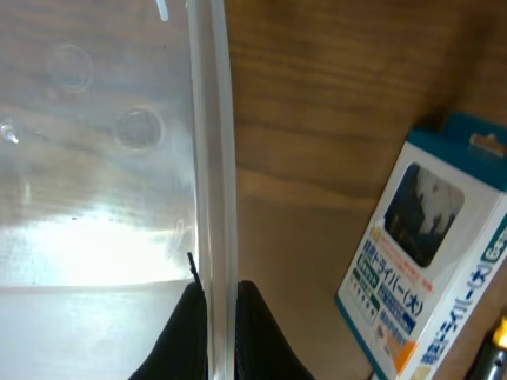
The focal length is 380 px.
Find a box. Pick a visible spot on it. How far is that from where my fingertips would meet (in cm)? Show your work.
Where the fingertips would meet: pixel (215, 312), depth ≈ 9.5 cm
Box: pixel (474, 170), depth ≈ 18.1 cm
Forward = object depth - fingertip depth = 18.1 - 9.5 = 8.6 cm
Right of the fingertips ≈ 12.4 cm
Down from the fingertips ≈ -3.6 cm
Total distance = sqrt(forward^2 + right^2 + down^2) = sqrt(8.6^2 + 12.4^2 + (-3.6)^2) = 15.5 cm
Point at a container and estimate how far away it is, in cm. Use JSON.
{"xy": [40, 168], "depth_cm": 21.5}
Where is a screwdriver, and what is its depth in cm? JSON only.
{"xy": [495, 339], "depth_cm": 29.4}
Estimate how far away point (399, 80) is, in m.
0.220
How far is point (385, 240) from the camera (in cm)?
23.1
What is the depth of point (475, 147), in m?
0.199
